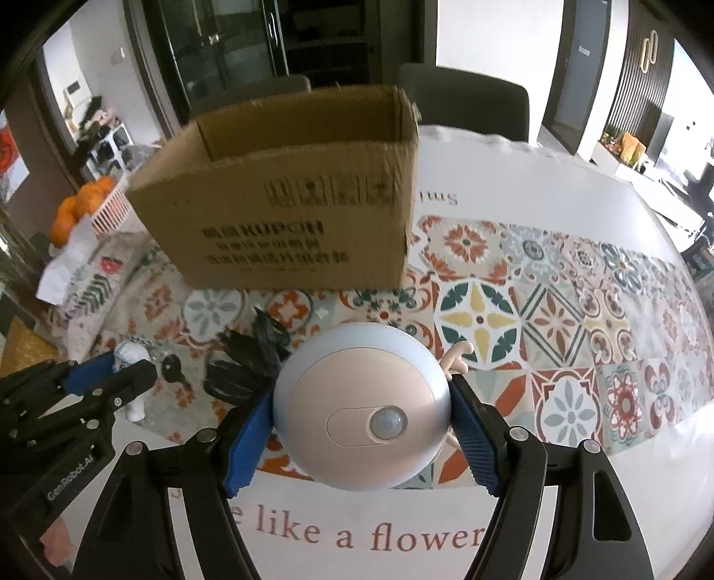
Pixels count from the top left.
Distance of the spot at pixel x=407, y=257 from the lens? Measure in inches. About 8.5 in
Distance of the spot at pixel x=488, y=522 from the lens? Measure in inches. About 5.9 in
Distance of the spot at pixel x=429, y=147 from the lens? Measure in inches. About 16.3 in
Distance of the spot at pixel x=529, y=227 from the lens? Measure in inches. About 12.0 in
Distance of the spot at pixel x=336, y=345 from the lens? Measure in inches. About 3.8 in
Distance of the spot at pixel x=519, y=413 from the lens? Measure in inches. About 7.7 in
